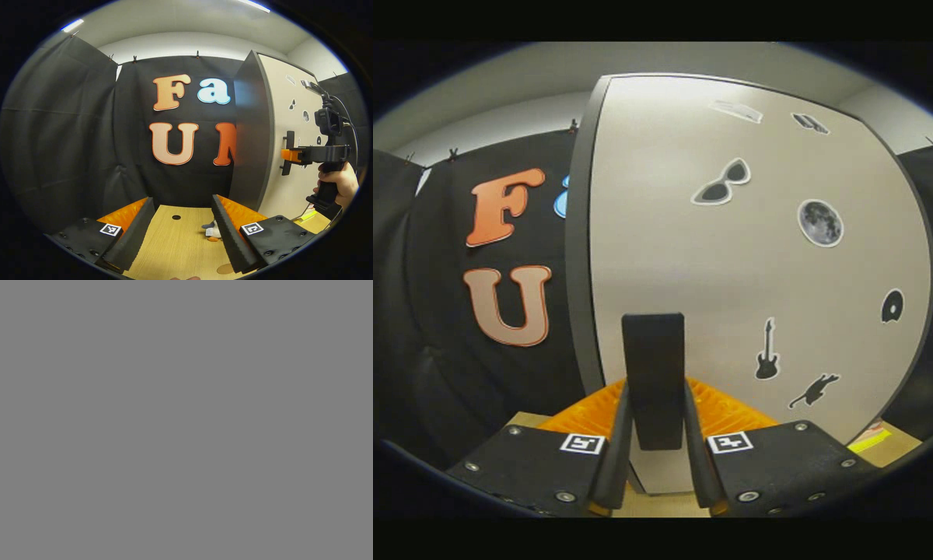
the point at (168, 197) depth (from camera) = 85.8 cm
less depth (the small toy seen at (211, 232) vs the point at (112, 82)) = The small toy seen at (211, 232)
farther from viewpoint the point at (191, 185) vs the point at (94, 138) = The point at (191, 185)
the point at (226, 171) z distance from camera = 81.2 cm
